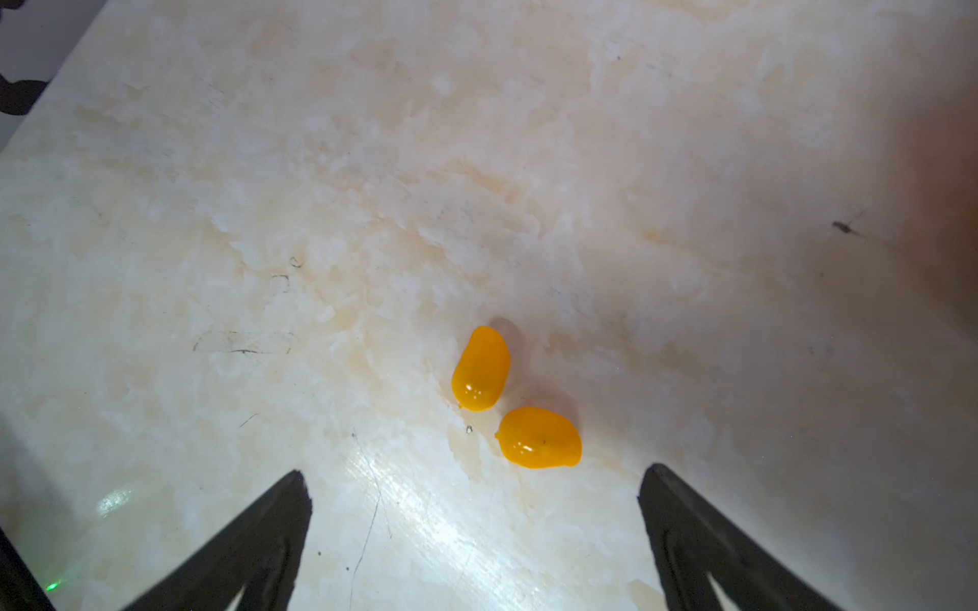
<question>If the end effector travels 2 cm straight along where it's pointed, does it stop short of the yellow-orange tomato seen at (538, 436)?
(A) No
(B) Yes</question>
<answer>(B)</answer>
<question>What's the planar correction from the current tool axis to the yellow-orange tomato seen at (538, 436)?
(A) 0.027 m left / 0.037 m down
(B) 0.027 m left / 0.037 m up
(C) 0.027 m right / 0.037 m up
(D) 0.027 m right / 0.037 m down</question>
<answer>(D)</answer>
